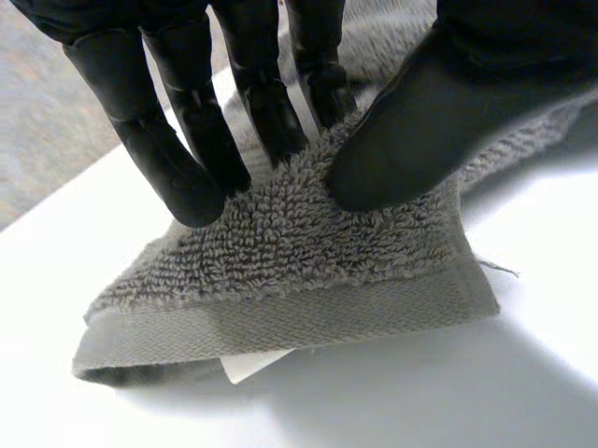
(1) How much farther off is the surface at x=86, y=119 than the surface at x=2, y=303 in centimetres?
Solution: Just about 23.3 cm.
(2) What depth does the camera see the surface at x=1, y=159 at in centimetres?
Solution: About 53.1 cm.
(3) From this vantage point, how far off is the surface at x=15, y=82 in centimetres?
Solution: Looks like 50.5 cm.
(4) Depth of the surface at x=14, y=133 from the viewer in centimetres?
Solution: That's 52.6 cm.
(5) How far away does the surface at x=13, y=150 sit from the point where this was shot in centimetres?
Solution: It's about 53.3 cm away.
